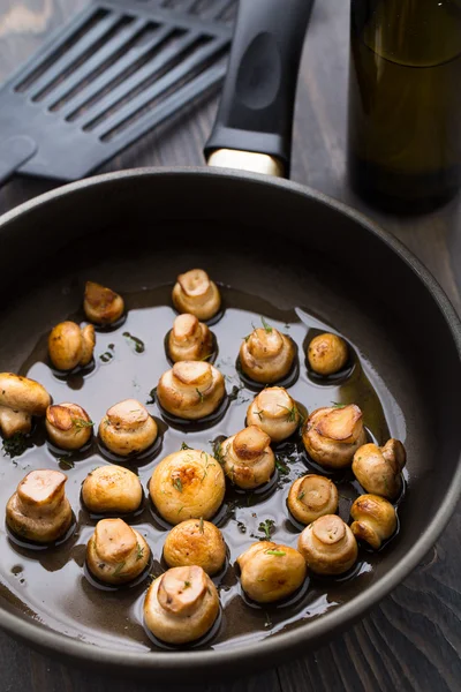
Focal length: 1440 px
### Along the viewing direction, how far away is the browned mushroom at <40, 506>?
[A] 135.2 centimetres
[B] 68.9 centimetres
[B]

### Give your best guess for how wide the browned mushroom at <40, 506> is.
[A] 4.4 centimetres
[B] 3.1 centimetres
[B]

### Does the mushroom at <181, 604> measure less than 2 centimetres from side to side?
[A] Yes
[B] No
[B]

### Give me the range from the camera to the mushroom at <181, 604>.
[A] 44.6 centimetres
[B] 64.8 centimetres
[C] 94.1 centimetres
[B]

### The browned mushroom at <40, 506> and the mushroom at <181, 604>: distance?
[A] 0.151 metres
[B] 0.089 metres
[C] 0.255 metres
[B]

